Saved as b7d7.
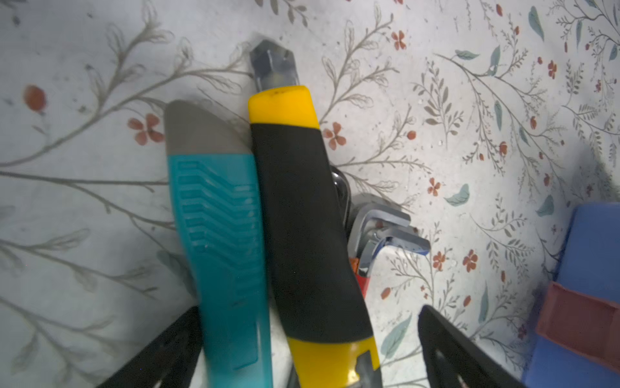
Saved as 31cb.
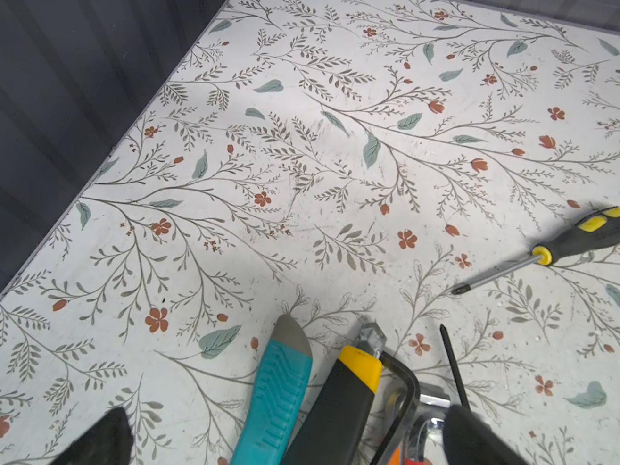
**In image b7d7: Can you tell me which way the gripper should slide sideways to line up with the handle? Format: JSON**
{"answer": "left"}

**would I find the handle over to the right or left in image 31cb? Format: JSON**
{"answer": "right"}

